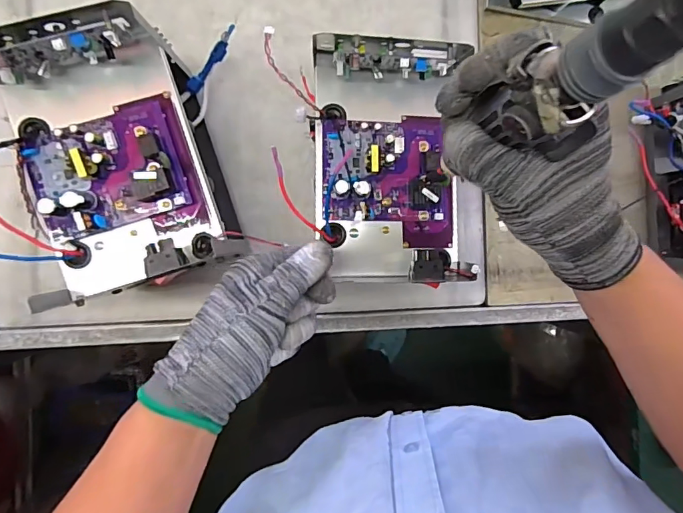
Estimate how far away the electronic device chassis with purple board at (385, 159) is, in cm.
46.2
